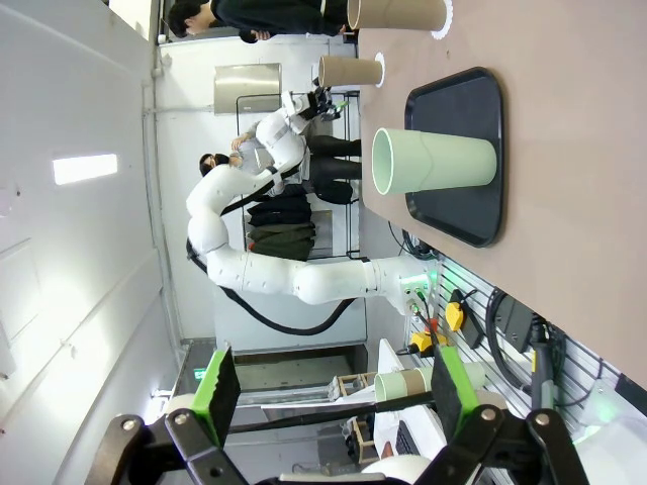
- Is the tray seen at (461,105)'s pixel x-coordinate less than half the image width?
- no
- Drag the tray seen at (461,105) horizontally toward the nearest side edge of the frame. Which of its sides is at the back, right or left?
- left
